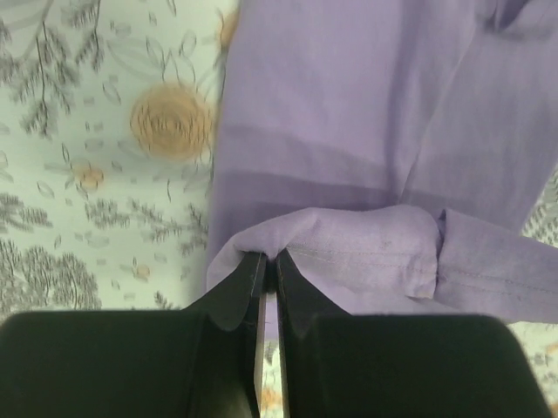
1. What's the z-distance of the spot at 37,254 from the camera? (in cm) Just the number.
19
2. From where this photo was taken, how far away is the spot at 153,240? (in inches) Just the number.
8
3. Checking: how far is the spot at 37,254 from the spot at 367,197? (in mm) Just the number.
194
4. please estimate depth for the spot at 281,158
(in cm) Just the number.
19
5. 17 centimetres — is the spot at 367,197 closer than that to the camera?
no
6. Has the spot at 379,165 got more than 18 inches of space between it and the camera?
no
